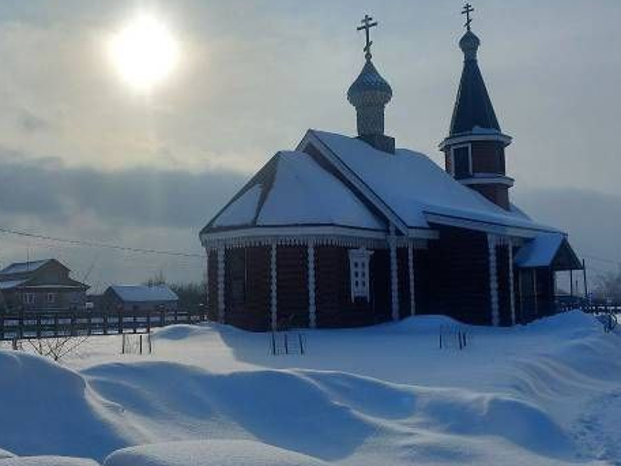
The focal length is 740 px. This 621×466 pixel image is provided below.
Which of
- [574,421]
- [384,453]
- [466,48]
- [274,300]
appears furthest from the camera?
[466,48]

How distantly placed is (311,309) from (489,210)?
41.9ft

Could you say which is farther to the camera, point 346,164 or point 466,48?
point 466,48

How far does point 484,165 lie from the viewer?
34815mm

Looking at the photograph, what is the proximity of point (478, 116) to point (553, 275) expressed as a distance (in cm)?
821

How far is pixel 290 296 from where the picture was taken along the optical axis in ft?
76.3

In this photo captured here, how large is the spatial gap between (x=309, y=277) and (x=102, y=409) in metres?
15.2

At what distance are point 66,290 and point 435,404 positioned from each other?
57.9 meters

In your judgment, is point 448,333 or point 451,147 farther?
point 451,147

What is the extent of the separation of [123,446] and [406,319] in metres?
17.8

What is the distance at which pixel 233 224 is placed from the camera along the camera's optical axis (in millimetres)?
24096

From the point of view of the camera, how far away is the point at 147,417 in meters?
8.87

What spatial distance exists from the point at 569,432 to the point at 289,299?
13715 mm

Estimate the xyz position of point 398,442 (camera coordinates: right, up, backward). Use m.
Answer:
(1.03, -2.46, -8.74)

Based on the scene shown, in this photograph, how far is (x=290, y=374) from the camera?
10.6 m

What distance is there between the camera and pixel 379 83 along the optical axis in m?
30.8

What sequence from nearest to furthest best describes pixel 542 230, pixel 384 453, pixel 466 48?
pixel 384 453 < pixel 542 230 < pixel 466 48

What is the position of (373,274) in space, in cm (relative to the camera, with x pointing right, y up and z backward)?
(216, -142, -2532)

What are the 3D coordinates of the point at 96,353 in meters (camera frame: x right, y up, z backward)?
(-5.07, -2.85, -17.22)

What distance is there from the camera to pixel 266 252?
2346 cm

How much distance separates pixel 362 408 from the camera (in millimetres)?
10265

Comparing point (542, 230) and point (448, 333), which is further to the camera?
point (542, 230)

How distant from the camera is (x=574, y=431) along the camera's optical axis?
1034 cm
